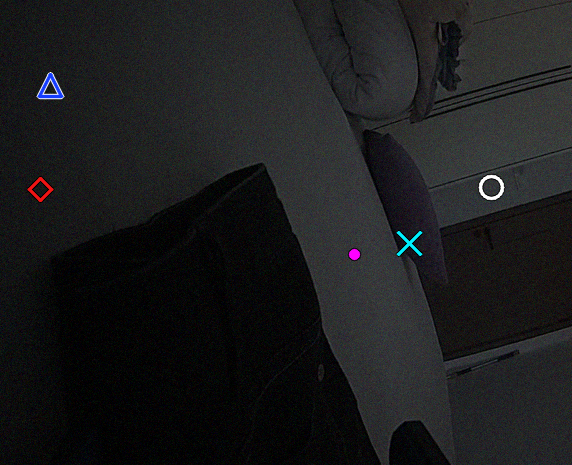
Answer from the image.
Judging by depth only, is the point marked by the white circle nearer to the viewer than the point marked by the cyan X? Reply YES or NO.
NO
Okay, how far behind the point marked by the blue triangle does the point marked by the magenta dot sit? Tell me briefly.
Roughly 0.48 meters.
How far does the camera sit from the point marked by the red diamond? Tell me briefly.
Approximately 0.14 meters.
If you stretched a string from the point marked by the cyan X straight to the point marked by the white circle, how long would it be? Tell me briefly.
The distance is about 1.82 meters.
